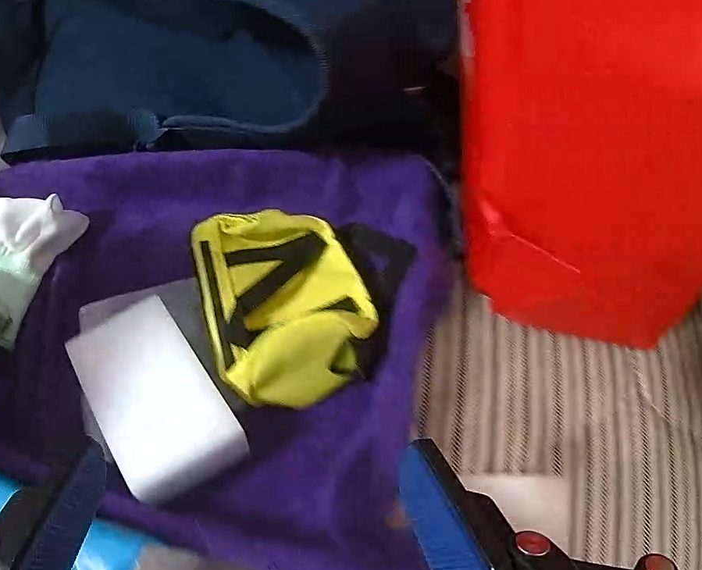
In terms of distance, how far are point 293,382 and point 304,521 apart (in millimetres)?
58

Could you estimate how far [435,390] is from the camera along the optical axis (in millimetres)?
214

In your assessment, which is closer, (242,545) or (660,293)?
(242,545)

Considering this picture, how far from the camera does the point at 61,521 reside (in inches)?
2.75

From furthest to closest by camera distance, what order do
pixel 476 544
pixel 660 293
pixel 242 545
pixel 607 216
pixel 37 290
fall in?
1. pixel 37 290
2. pixel 660 293
3. pixel 607 216
4. pixel 242 545
5. pixel 476 544

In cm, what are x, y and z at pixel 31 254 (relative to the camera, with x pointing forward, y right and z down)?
(25.5, -20.0, -2.3)

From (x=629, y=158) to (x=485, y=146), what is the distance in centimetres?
5.7

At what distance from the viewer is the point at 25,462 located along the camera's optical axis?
6.43 inches

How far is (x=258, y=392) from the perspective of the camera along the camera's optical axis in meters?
0.194

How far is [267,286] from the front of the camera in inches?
8.61

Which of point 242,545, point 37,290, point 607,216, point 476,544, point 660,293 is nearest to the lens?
point 476,544

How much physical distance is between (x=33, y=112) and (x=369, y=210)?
0.981 ft

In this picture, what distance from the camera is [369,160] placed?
25.7 cm

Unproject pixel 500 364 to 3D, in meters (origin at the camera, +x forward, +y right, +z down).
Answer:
(0.220, 0.072, 0.036)

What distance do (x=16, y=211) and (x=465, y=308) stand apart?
277 mm

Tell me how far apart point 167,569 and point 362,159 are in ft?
0.714

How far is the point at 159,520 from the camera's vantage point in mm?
146

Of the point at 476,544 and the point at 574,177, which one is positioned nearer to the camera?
the point at 476,544

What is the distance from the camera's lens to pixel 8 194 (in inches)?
11.72

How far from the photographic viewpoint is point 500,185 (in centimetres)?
17.4

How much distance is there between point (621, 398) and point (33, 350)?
31.8 centimetres

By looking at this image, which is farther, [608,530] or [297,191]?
[297,191]

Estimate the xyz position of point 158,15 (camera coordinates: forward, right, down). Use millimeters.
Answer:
(290, -129, -201)
